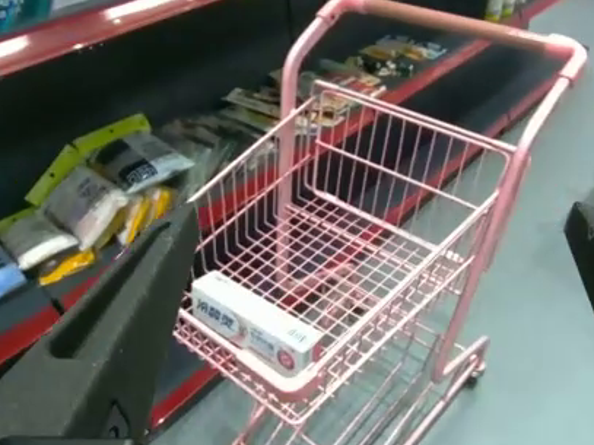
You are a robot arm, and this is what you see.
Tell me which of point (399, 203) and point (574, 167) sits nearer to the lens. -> point (399, 203)
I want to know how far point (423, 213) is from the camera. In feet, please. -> about 5 feet
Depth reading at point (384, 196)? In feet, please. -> about 5 feet
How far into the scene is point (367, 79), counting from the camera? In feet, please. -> about 4 feet
